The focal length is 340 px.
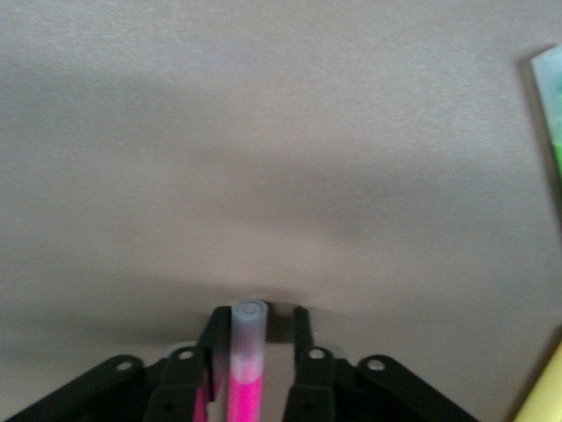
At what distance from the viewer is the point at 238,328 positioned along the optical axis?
140mm

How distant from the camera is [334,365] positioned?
11.4 cm

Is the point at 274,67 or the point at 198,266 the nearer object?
the point at 274,67

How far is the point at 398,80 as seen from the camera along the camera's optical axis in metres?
0.127

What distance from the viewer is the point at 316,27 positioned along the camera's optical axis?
12.0cm

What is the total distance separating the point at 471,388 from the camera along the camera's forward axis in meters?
0.176

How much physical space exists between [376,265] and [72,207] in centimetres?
13.0

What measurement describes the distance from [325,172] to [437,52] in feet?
0.197

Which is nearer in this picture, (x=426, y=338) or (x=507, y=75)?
(x=507, y=75)

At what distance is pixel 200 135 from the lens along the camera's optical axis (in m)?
0.130

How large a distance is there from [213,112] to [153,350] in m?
0.113

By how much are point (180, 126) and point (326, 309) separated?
0.101m

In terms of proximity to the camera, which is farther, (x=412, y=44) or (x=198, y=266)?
(x=198, y=266)

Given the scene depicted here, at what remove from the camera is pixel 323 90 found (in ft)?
0.416

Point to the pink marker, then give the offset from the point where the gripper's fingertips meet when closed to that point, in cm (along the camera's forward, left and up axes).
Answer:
(245,368), offset (-2.0, 0.6, -0.3)

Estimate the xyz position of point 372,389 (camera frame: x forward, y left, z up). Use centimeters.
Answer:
(10.4, -2.7, -5.3)

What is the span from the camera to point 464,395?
177 mm

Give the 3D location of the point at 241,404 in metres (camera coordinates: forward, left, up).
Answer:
(0.151, 0.019, -0.085)
